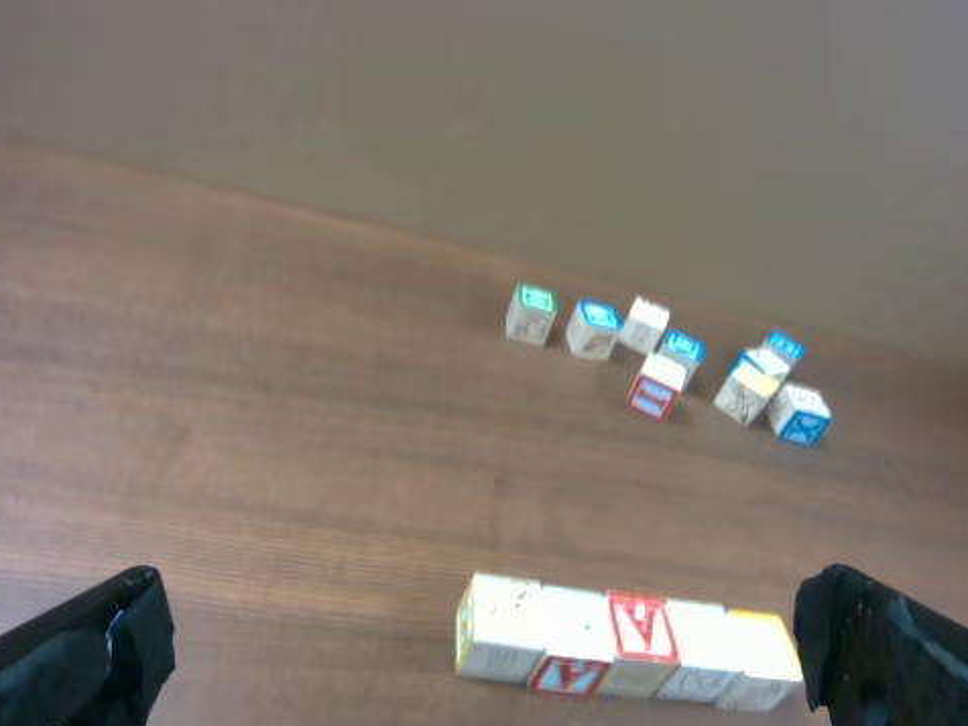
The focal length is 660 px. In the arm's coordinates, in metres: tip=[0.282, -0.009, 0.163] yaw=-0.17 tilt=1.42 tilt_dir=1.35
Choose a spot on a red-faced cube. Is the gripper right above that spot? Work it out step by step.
Red-faced cube: pixel (659, 383)
Where the gripper would land: below the picture
Error right in the picture ~ 0.160 m
Error up in the picture ~ 0.308 m
Picture right, in the arm's axes = (cos(yaw), sin(yaw)) = (cos(-0.17), sin(-0.17)) = (0.986, -0.169)
Picture up, in the arm's axes = (-sin(yaw), cos(yaw)) = (0.169, 0.986)
Move = error right * picture right + error up * picture up = 0.160 * (0.986, -0.169) + 0.308 * (0.169, 0.986) = (0.210, 0.277) m
Target = tip + move = (0.282, -0.009) + (0.210, 0.277) = (0.492, 0.268) m
Distance to move = sqrt(0.210**2 + 0.277**2) = 0.348 m
Lined up (within 0.02 m)? 0.348 >= 0.02, so no
